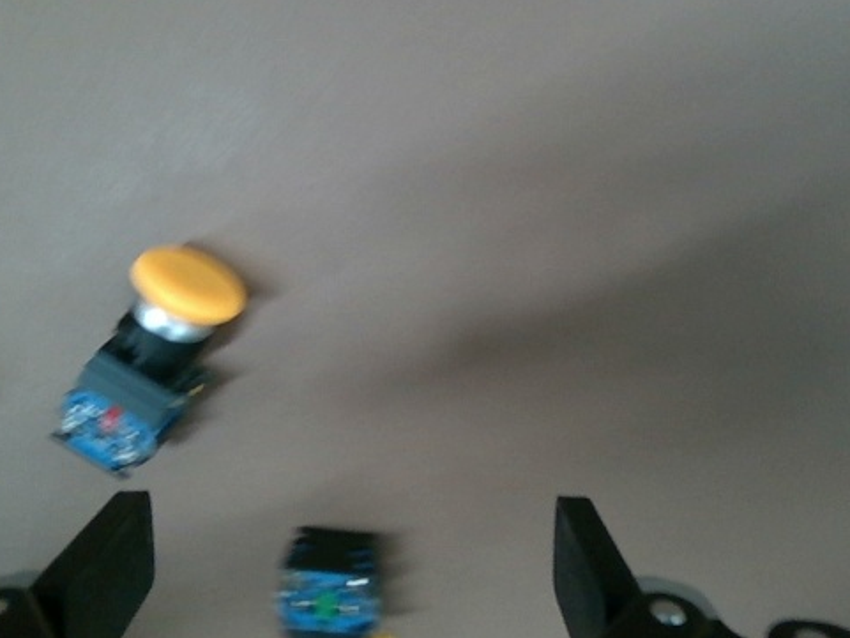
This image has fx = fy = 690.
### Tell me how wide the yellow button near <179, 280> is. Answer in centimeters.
3.9 centimetres.

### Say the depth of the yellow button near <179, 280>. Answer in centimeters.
23.6 centimetres.

